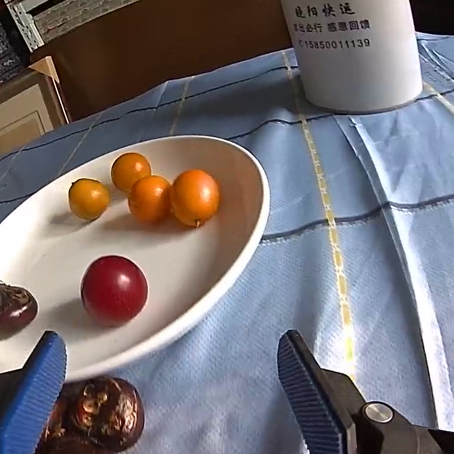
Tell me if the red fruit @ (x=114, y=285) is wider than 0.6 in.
Yes.
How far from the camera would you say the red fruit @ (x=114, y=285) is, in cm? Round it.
Roughly 21 cm.
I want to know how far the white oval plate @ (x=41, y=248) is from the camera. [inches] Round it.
I'd say 14 in.
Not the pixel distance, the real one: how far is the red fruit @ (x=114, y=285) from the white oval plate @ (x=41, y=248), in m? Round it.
Somewhere around 0.16 m.
